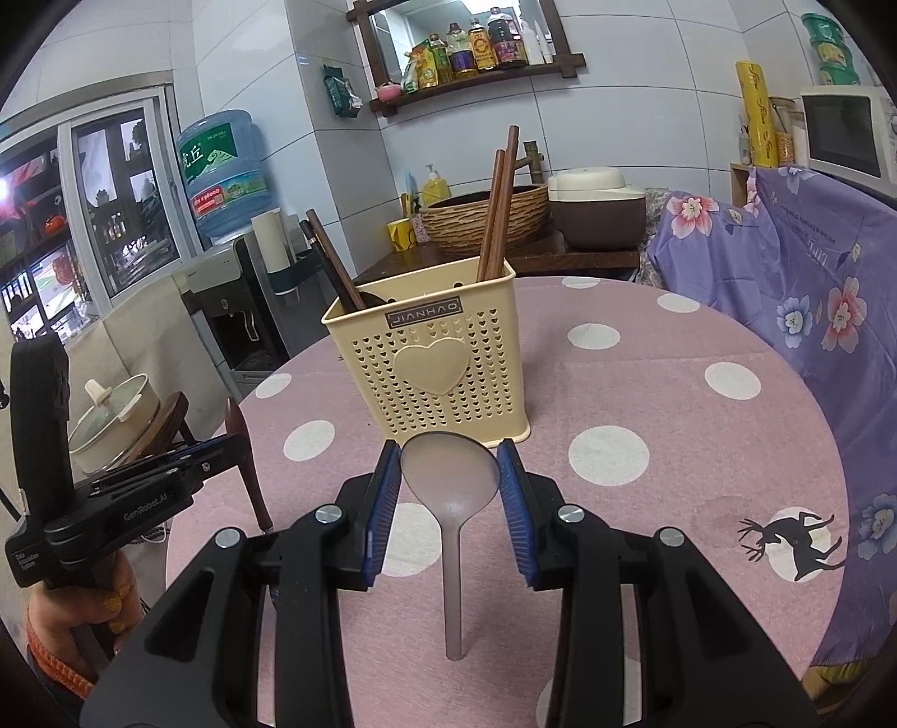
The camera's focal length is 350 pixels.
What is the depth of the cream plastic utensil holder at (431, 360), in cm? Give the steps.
Real size ≈ 13.1 cm
Opposite edges: (347, 365), (519, 348)
Size in the image = √((519 − 347)² + (365 − 348)²) = 173 px
Depth = focal length × real size / size in the image = 350 × 13.1 / 173 = 26.5 cm
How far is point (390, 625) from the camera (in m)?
0.178
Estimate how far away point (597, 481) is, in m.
0.243
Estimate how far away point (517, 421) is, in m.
0.295
